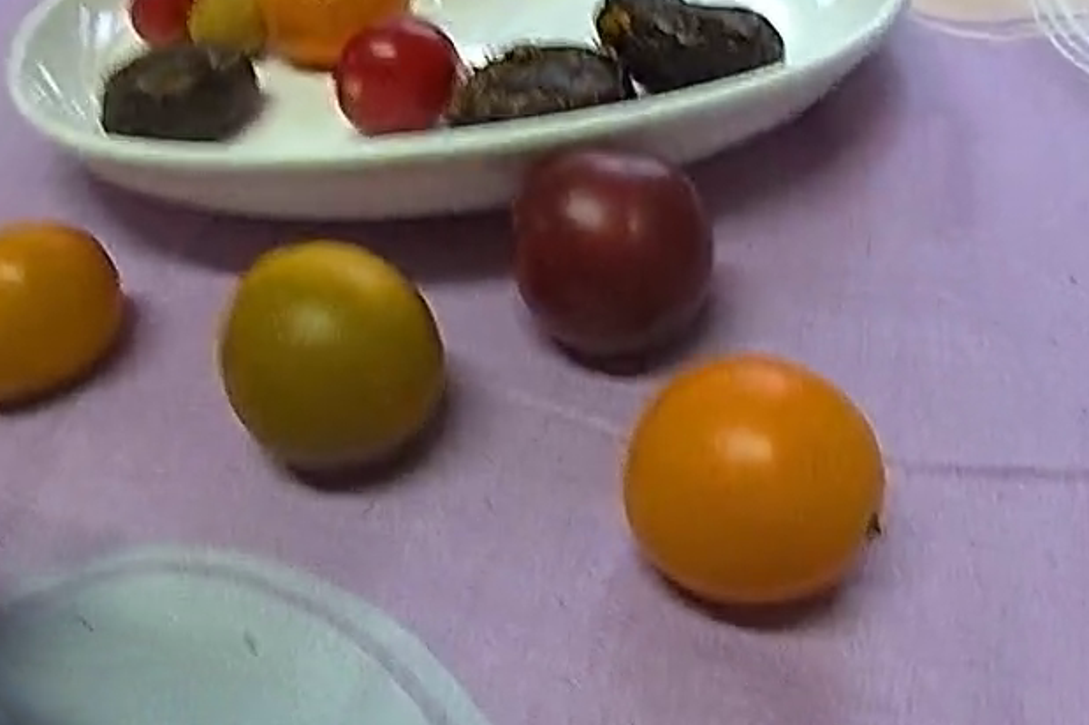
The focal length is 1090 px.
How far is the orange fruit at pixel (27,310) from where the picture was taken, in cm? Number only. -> 19.1
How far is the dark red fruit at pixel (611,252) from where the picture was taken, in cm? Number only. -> 18.6
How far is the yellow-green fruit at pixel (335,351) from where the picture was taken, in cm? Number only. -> 16.9
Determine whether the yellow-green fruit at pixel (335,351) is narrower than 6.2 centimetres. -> Yes.
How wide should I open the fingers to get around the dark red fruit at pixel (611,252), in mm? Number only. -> 37
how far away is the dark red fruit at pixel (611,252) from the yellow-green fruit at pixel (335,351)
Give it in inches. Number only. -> 2.0
